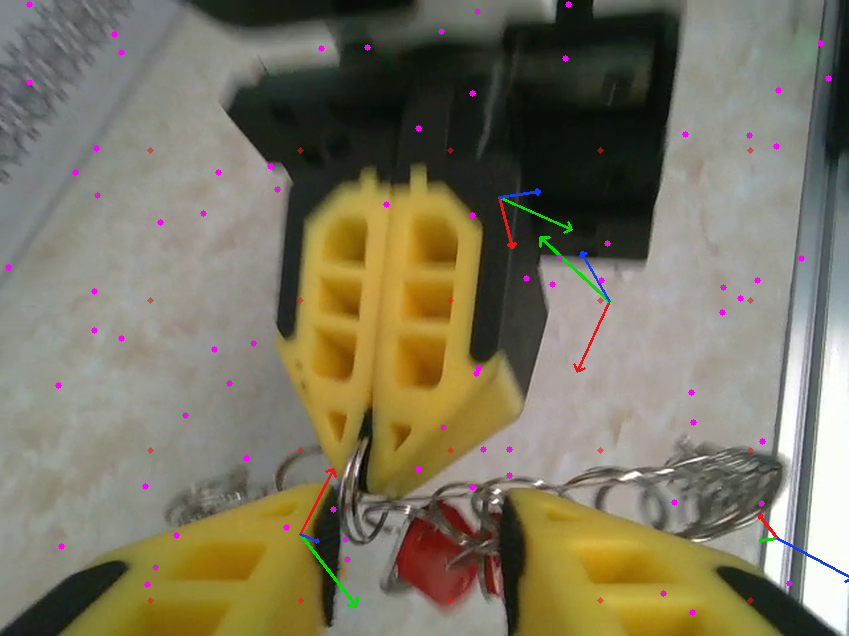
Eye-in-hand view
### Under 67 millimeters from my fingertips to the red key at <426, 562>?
Yes

